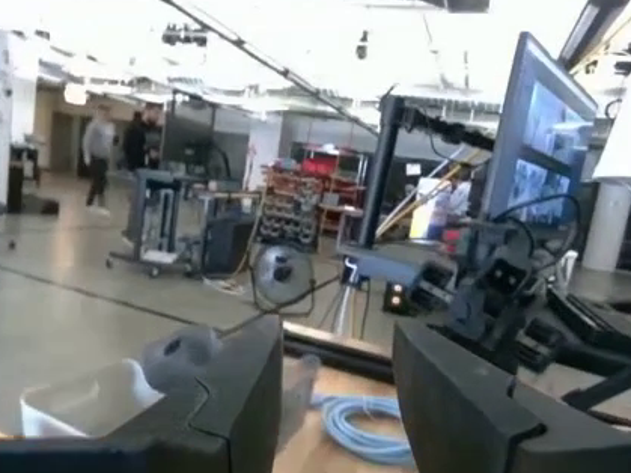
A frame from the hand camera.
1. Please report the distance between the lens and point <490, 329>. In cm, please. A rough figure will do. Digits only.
57
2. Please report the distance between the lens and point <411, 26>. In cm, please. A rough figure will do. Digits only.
560
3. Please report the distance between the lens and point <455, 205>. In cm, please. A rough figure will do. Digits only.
154
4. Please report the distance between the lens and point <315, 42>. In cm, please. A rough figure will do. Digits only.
566
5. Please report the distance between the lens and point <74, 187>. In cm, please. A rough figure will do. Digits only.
596
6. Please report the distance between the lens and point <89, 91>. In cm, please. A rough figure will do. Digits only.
583
